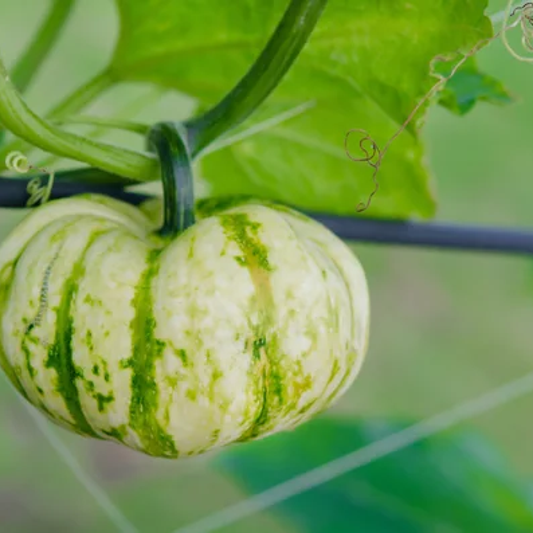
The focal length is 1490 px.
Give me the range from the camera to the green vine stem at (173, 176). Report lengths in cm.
40.3

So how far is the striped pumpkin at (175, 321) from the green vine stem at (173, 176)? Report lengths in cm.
4.5

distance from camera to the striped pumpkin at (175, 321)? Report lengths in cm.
37.9

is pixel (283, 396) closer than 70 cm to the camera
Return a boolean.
True

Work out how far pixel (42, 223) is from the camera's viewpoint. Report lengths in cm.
40.6

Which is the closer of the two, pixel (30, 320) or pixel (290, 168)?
pixel (30, 320)

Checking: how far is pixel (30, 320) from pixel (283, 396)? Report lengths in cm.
6.9

